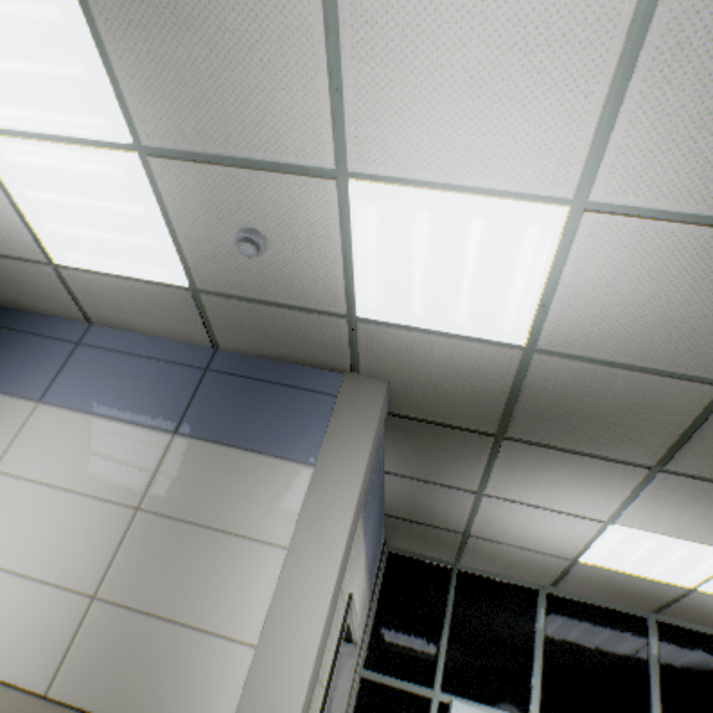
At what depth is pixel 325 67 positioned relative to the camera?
2.13 m

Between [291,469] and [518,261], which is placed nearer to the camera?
[518,261]

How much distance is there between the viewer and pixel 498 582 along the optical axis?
625 cm

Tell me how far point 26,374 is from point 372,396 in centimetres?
240

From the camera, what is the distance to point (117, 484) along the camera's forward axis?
3.43 m

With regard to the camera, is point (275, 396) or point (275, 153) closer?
point (275, 153)

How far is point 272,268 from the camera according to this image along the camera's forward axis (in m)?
3.15

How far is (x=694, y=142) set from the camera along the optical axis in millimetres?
2024

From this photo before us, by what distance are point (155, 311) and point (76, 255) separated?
0.59 meters

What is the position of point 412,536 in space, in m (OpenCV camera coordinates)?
(0.57, 1.85, 6.04)

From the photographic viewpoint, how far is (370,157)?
240 centimetres

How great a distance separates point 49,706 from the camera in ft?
8.97

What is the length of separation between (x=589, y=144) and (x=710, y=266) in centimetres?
80

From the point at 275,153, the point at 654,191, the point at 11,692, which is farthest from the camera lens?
the point at 11,692

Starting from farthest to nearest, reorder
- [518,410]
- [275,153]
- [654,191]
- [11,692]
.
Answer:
[518,410]
[11,692]
[275,153]
[654,191]

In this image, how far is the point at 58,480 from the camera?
3.46 metres

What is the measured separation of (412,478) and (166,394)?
2.21m

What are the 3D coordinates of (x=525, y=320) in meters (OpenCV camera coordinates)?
(0.87, -0.19, 2.98)

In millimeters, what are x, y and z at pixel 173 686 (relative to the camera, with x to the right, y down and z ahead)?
(-890, 1595, 2814)

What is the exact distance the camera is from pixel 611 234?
242cm

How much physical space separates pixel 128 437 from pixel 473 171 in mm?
2627

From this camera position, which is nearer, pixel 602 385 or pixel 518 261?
pixel 518 261

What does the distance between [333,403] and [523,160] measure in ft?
6.50
